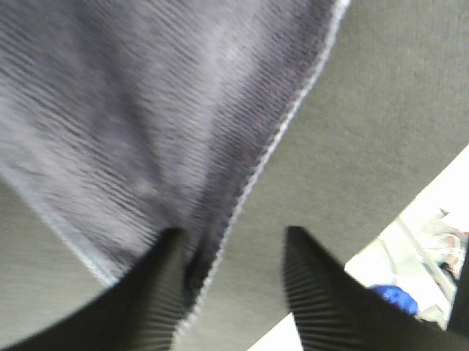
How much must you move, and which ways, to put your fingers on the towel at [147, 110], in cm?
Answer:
left 2.8 cm, up 4.5 cm, forward 1.7 cm
